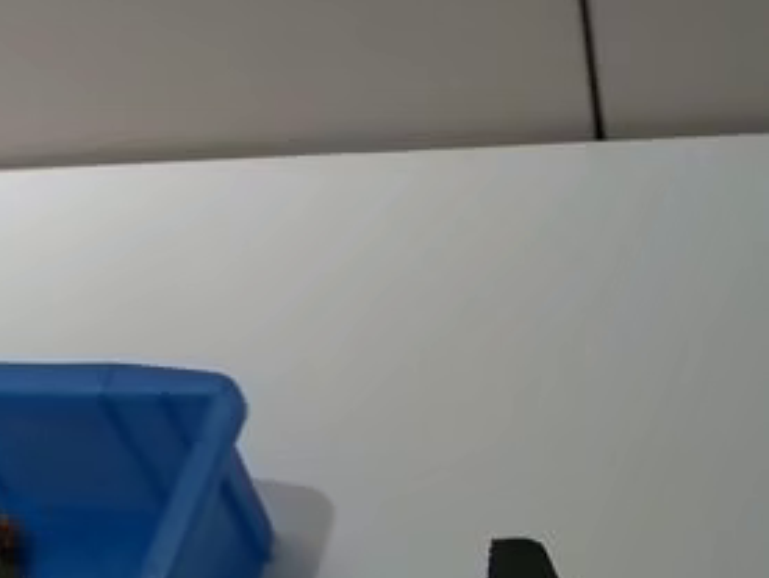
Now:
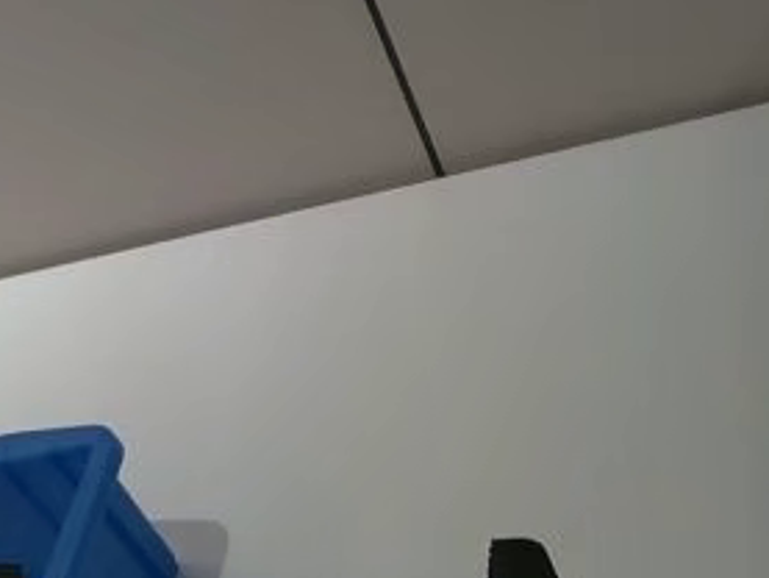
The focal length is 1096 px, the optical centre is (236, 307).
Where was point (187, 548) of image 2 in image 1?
[285, 516]
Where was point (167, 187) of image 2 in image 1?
[292, 99]
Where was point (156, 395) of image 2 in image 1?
[259, 333]
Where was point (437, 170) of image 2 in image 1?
[600, 132]
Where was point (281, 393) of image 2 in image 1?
[406, 357]
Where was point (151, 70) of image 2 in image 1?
out of view
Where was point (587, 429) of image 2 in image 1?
out of view
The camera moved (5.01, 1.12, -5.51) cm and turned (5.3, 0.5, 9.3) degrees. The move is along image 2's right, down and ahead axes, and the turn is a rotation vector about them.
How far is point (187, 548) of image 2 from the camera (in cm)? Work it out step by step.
Same point in image 1: (285, 516)
Lens distortion: small
Without the rotation = (285, 516) rotated by (-5.3, -0.5, -9.3) degrees = (319, 612)
Parallax in x = 319 − 187 = 132 px
Pixels from centre = 319 − 236 = 83 px
Depth = (focal length × move right − pixels from centre × move ahead) / parallax = (1096 × 5.01 − 83 × (-5.51)) / 132 = (5490.96 − (-457.33)) / 132 = 5948.29 / 132 = 45.1 cm
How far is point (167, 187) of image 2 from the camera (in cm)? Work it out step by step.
Same point in image 1: (292, 99)
Lens distortion: small
Without the rotation = (292, 99) rotated by (-5.3, -0.5, -9.3) degrees = (256, 197)
Parallax in x = 256 − 167 = 89 px
Pixels from centre = 256 − 236 = 20 px
Depth = (focal length × move right − pixels from centre × move ahead) / parallax = (1096 × 5.01 − 20 × (-5.51)) / 89 = (5490.96 − (-110.2)) / 89 = 5601.16 / 89 = 62.9 cm
